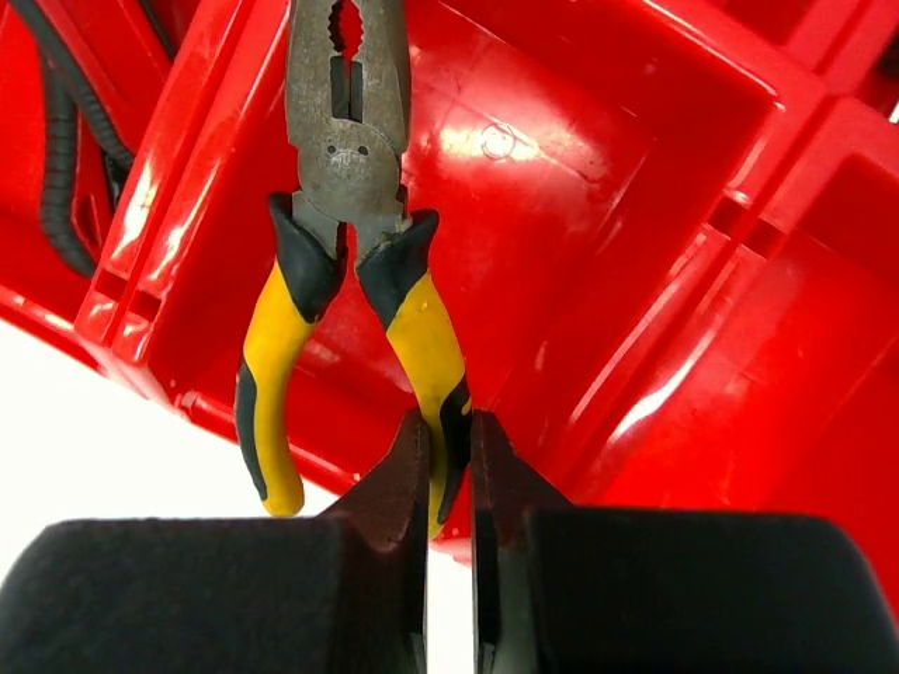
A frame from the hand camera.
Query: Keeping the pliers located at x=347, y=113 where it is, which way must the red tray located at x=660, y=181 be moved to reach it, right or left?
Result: left
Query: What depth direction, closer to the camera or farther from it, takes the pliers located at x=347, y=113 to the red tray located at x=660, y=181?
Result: farther
